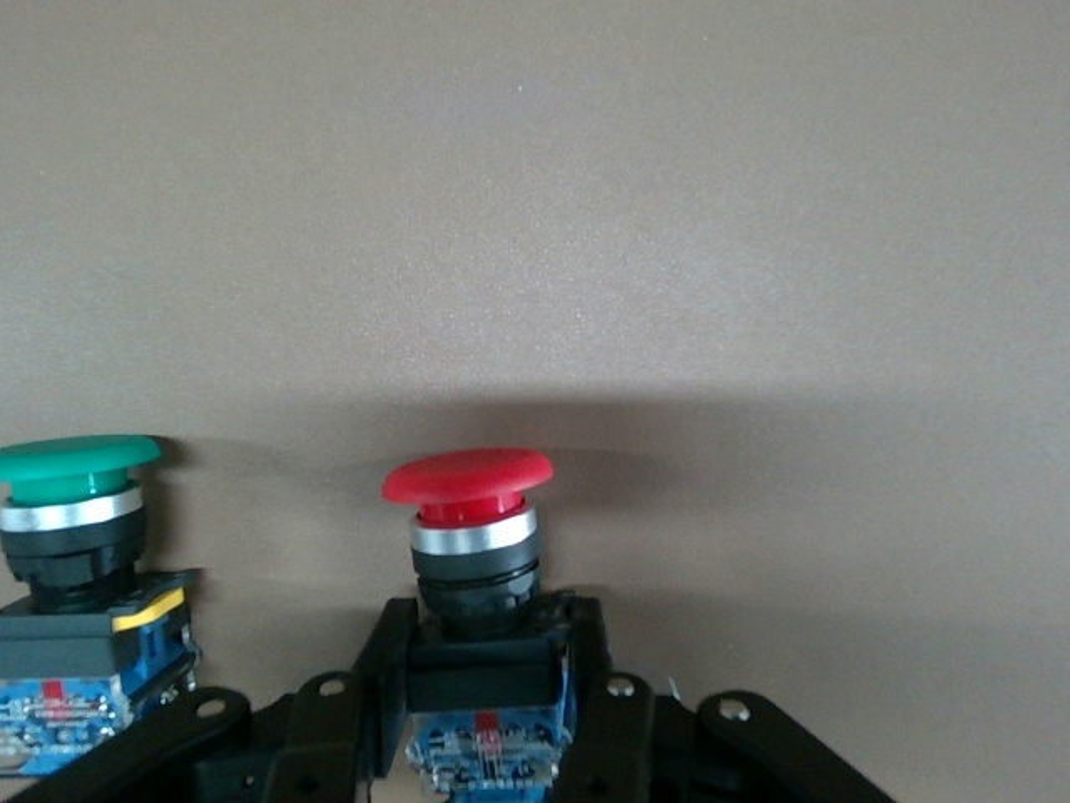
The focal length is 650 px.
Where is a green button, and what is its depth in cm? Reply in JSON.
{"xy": [64, 469], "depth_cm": 14.6}
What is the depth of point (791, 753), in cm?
9.8
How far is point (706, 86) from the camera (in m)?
0.159
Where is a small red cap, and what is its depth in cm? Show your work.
Pixel: (462, 489)
Edge pixels: (386, 497), (547, 478)
Size in the image = sqrt((547 - 386)**2 + (497 - 478)**2) = 162 px
Real size ~ 3.7 cm
Distance from the camera = focal length * real size / size in the image = 650 * 3.7 / 162 = 14.8 cm
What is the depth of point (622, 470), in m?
0.165
